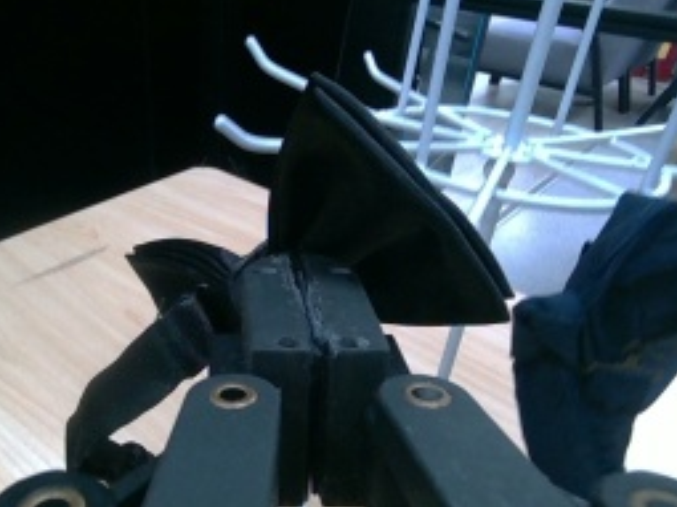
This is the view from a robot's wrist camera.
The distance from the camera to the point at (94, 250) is 48.9 cm.
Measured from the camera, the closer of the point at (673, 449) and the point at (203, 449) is the point at (203, 449).
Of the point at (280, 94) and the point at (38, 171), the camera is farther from the point at (280, 94).
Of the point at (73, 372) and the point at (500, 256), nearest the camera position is the point at (73, 372).
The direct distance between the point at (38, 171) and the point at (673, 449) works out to 114.0 cm.
